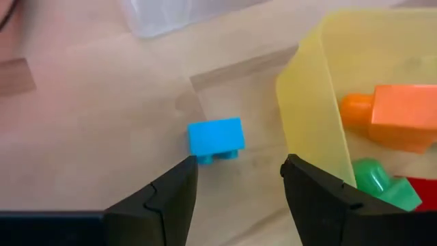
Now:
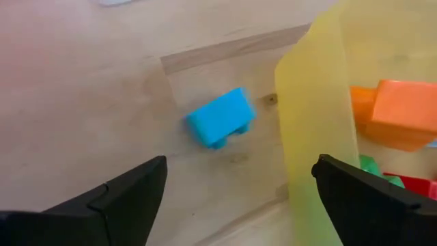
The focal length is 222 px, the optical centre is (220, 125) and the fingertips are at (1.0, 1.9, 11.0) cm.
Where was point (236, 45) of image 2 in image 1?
[255, 62]
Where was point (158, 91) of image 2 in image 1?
[188, 107]
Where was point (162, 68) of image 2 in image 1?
[192, 86]
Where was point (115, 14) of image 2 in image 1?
[155, 45]
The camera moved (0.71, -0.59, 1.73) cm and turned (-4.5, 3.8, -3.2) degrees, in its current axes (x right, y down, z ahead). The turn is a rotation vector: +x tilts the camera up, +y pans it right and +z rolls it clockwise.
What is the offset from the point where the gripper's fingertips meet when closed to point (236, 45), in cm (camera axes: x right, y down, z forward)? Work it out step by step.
Same point in image 1: (255, 62)
Lens distortion: small
Without the rotation = (255, 62) rotated by (4.5, -3.8, 3.2) degrees = (245, 45)
Disparity in x = 245 - 236 = 9 px, too small to triangulate
Depth by eye ≈ 15.4 cm
Right of the camera = (x - centre x) * depth / focal length = (236 - 220) * 15.4 / 222 = 1.1 cm
Down from the camera = (y - centre y) * depth / focal length = (45 - 125) * 15.4 / 222 = -5.5 cm
Offset = (right, down, depth) - fingertips = (1.1, -5.5, 15.4) - (1.0, 1.9, 11.0) = (0.1, -7.4, 4.4) cm
Between the fingers? no
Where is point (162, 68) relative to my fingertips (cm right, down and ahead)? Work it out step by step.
Same point in image 1: (192, 86)
Lens distortion: small
Without the rotation = (192, 86) rotated by (4.5, -3.8, 3.2) degrees = (179, 65)
Disparity in x = 179 - 162 = 17 px
Pixels from centre = 179 - 220 = -41 px
Depth = (focal length * move right - pixels from centre * move ahead) / disparity = (222 * 0.71 - (-41) * 1.73) / 17 = (157.62 - (-70.93)) / 17 = 228.55 / 17 = 13.4 cm
Right of the camera = (x - centre x) * depth / focal length = (162 - 220) * 13.4 / 222 = -3.5 cm
Down from the camera = (y - centre y) * depth / focal length = (68 - 125) * 13.4 / 222 = -3.4 cm
Offset = (right, down, depth) - fingertips = (-3.5, -3.4, 13.4) - (1.0, 1.9, 11.0) = (-4.5, -5.3, 2.4) cm
Between the fingers? no
